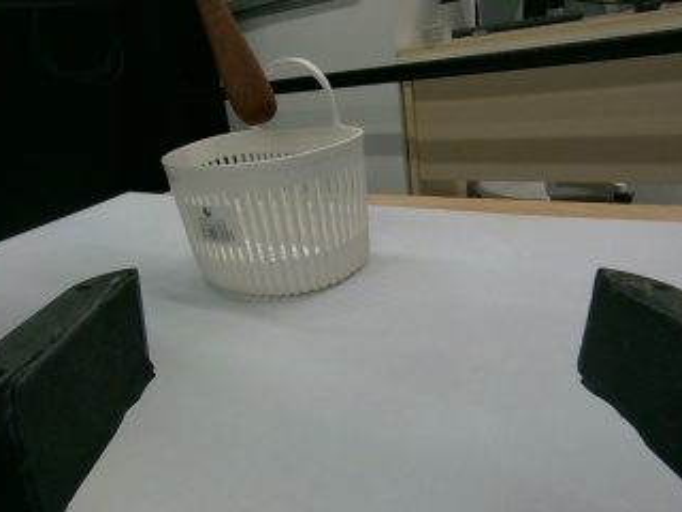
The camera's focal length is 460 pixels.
Q1. Give me the depth of the spot at pixel (548, 453). (Unit: metres) Roughly is fine.
A1. 0.19 m.

Q2. Give me the depth of the spot at pixel (56, 205). (Unit: metres) Roughly is fine.
A2. 1.12 m.

Q3. Give me the depth of the spot at pixel (597, 481). (Unit: metres) Roughly is fine.
A3. 0.17 m.

Q4. Give me the depth of the spot at pixel (429, 150). (Unit: metres) Roughly is fine.
A4. 1.54 m.

Q5. Give me the depth of the spot at pixel (386, 282). (Unit: metres) Roughly is fine.
A5. 0.34 m.

